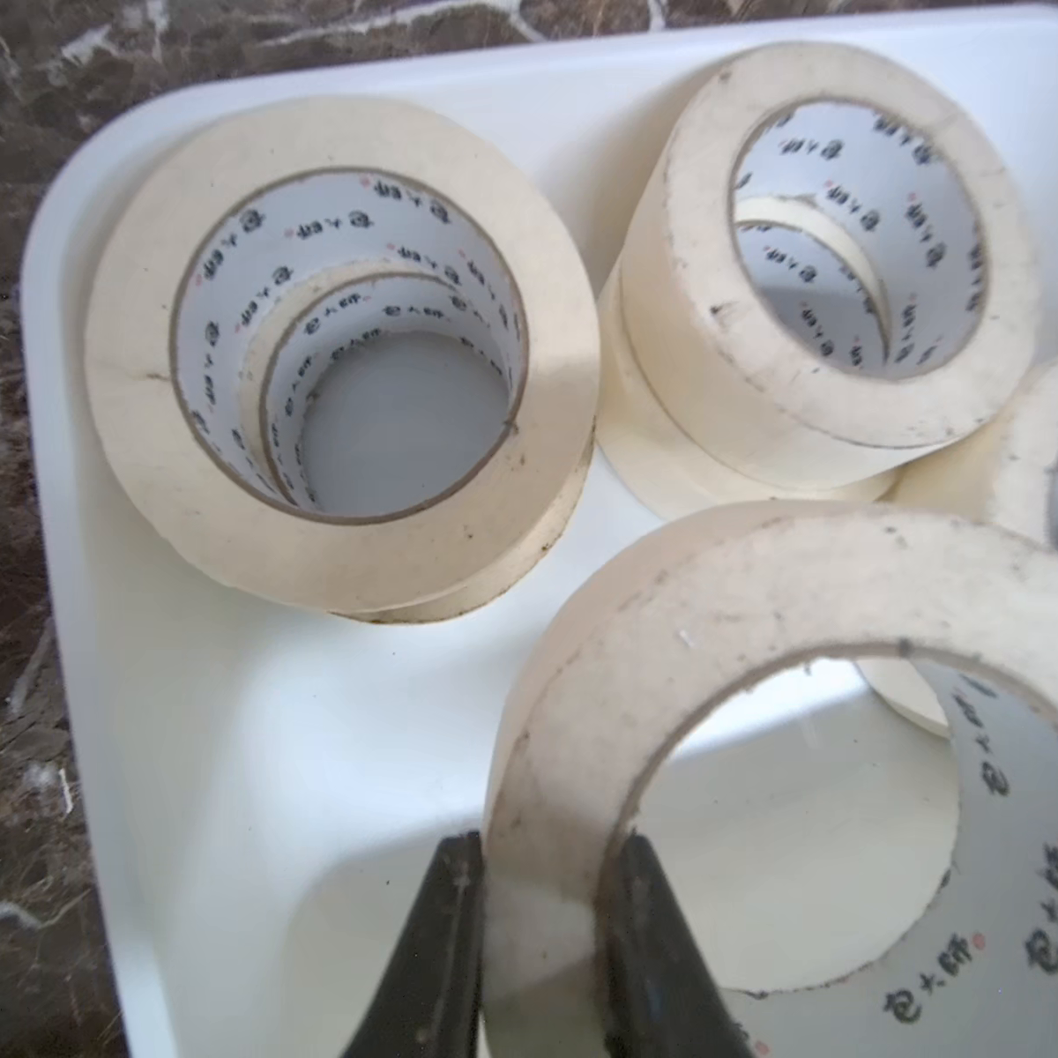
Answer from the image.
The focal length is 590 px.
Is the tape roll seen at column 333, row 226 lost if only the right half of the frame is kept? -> Yes.
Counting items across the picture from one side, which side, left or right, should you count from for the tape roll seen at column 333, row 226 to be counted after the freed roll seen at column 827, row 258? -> Right.
